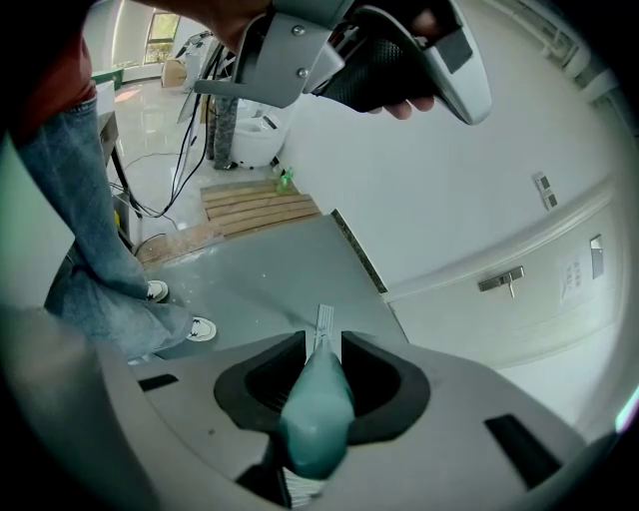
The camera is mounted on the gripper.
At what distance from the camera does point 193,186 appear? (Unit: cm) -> Maybe 128.4 cm.
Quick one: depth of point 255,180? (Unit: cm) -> Approximately 169.2 cm.
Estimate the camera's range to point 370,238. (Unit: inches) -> I'd estimate 56.1 in.
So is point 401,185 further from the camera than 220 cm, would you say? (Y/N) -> N
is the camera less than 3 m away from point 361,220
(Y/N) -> Y
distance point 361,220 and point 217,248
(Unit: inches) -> Around 49.5 in, point to point.
